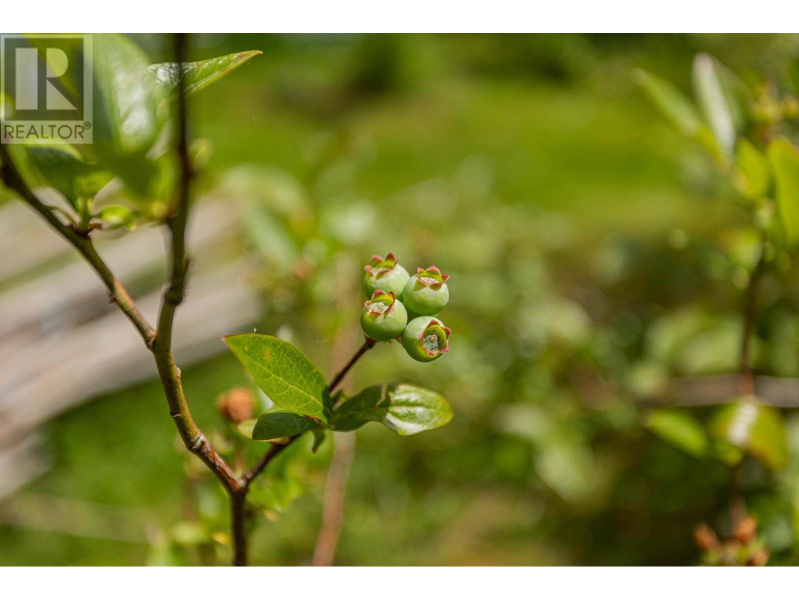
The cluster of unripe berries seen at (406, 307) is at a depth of 9.1 inches.
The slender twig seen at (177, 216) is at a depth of 7.1 inches.
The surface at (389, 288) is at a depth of 9.1 inches.
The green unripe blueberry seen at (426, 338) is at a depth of 8.8 inches.
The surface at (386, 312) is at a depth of 8.8 inches.
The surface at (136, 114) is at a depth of 7.9 inches.
